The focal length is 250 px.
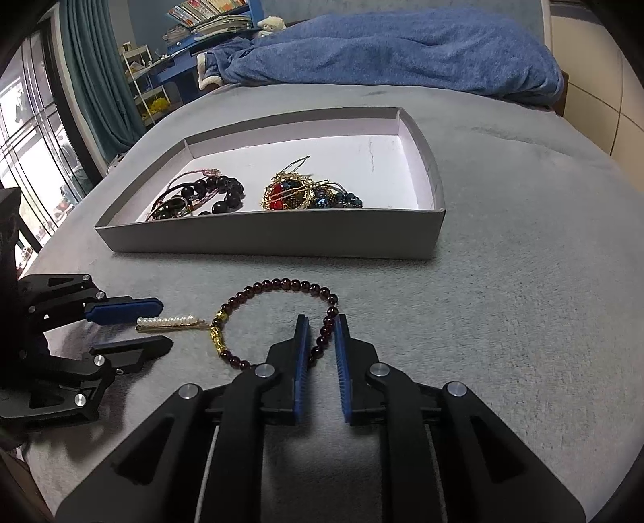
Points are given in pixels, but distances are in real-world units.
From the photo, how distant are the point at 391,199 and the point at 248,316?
0.127 metres

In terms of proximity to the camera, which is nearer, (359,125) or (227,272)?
(227,272)

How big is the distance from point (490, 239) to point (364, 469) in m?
0.154

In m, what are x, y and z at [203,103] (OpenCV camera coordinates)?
(-0.375, -0.523, 0.614)

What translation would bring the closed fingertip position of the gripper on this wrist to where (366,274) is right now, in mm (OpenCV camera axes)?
(25, -31, 7)

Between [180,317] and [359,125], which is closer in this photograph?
[180,317]

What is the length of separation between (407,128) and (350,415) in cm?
24.7

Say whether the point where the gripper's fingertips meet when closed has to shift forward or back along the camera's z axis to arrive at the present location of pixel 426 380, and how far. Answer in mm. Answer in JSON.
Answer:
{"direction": "back", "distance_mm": 37}

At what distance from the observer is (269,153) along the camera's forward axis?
26.0 centimetres

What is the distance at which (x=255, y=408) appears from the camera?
60 millimetres

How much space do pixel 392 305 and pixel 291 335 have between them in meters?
0.053

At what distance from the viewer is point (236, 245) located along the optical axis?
0.151 metres

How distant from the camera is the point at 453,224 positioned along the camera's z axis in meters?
0.152

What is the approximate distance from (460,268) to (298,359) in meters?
0.105

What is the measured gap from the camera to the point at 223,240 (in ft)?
0.488

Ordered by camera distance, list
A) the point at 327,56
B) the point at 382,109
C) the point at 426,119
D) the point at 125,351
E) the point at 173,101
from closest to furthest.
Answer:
the point at 125,351 < the point at 382,109 < the point at 426,119 < the point at 327,56 < the point at 173,101

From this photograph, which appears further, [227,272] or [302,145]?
[302,145]

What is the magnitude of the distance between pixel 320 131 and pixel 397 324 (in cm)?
23.7

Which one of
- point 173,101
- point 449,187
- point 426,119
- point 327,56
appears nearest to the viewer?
point 449,187

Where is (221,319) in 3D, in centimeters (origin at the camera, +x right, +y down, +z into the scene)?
(-5.4, 3.1, 12.8)

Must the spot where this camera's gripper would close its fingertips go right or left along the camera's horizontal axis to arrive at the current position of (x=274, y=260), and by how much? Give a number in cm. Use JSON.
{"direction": "left", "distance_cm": 2.9}

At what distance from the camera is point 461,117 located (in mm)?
313

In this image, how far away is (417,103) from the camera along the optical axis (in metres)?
0.376

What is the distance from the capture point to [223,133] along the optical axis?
27.4 centimetres

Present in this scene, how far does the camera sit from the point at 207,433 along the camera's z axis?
5.7 cm

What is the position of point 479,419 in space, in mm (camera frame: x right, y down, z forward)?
(46, 44, 49)

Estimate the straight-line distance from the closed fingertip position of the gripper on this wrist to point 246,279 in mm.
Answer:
55
